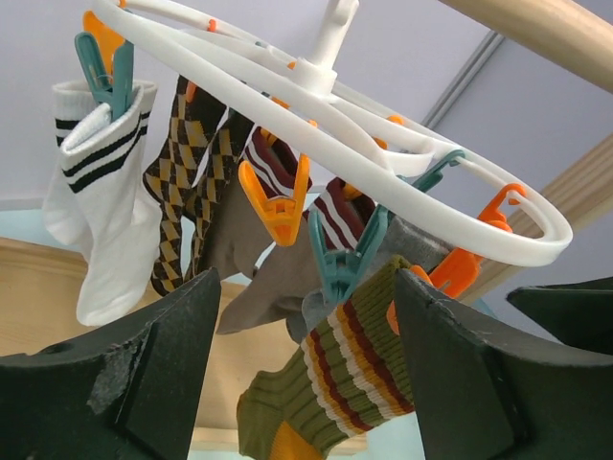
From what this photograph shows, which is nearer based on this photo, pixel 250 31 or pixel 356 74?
pixel 250 31

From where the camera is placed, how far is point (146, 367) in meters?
0.084

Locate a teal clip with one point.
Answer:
[339,260]

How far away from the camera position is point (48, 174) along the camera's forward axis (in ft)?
1.970

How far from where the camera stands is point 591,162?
0.295 meters

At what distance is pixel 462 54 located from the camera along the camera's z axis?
2.610 feet

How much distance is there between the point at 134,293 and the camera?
413mm

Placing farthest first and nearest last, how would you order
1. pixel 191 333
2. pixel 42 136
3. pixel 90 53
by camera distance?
pixel 42 136 → pixel 90 53 → pixel 191 333

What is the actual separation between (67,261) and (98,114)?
1.400ft

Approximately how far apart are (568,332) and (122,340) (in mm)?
302

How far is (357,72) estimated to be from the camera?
0.708m

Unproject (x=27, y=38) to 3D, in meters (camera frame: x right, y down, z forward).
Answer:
(-0.337, -0.232, 0.443)

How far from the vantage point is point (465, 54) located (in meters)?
0.801

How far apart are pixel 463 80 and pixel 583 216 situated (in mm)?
649

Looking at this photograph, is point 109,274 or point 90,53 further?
point 109,274

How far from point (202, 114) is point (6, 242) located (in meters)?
0.426

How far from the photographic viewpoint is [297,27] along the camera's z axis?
57.5 centimetres

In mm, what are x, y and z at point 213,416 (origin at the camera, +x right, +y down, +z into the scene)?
(-136, 258, 524)
